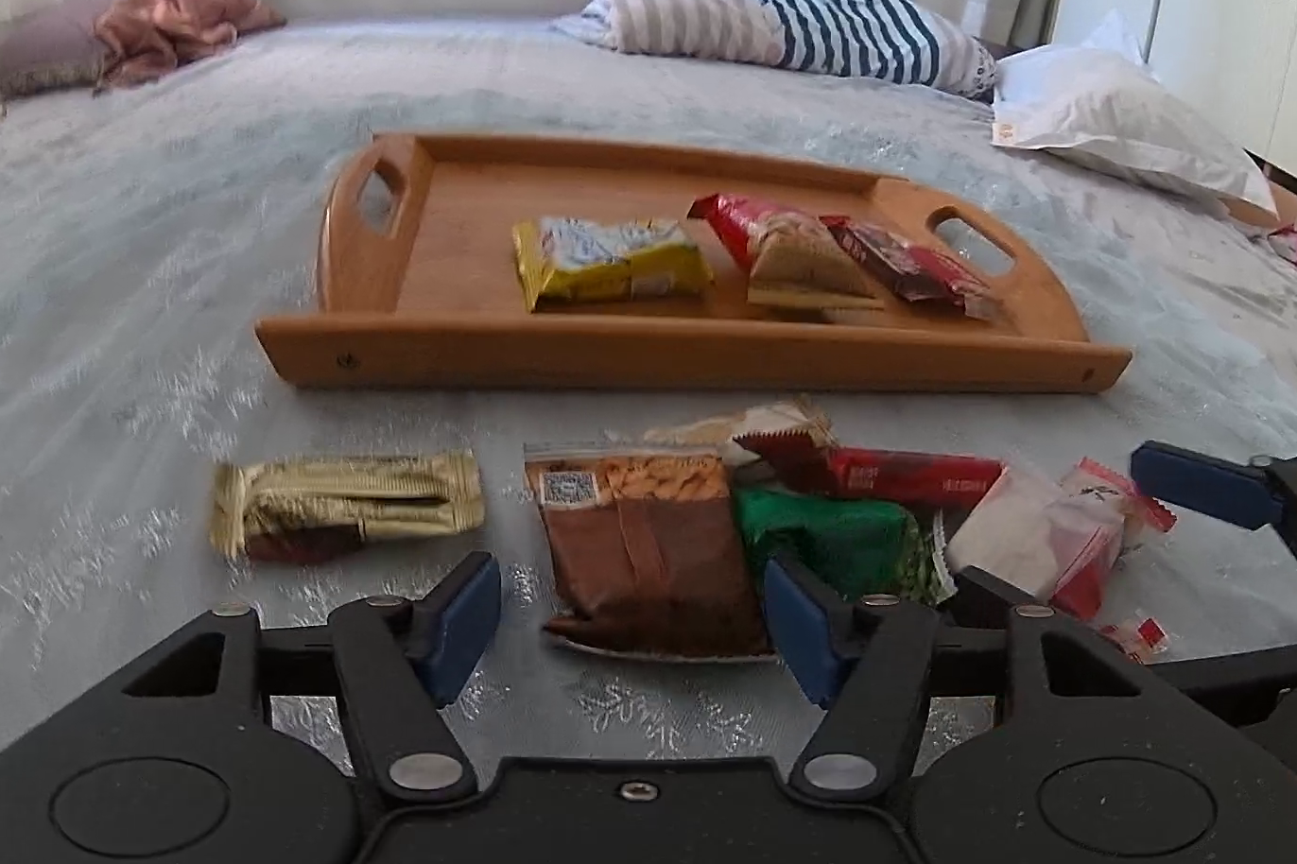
- How far off is the wooden tray from whoever took this picture? A rough figure will do.
- 246 millimeters
- How much is the width of the brown crinkly snack packet? A rough figure will do.
- 42 millimeters
- Which is the more faraway one, the bed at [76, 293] or the brown crinkly snack packet?
- the bed
